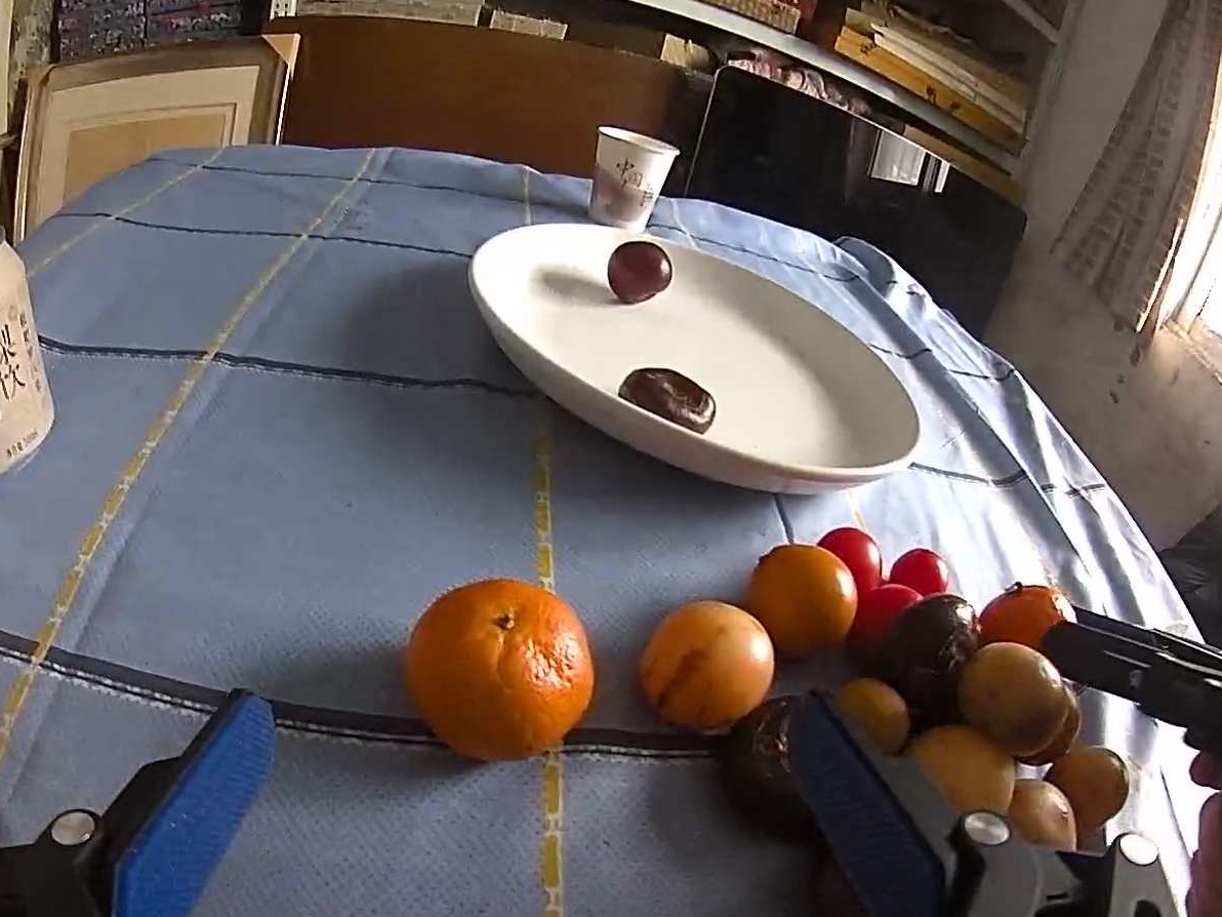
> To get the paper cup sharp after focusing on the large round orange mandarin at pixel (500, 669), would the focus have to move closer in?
no
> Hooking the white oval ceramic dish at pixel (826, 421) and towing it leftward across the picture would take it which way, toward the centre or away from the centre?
toward the centre
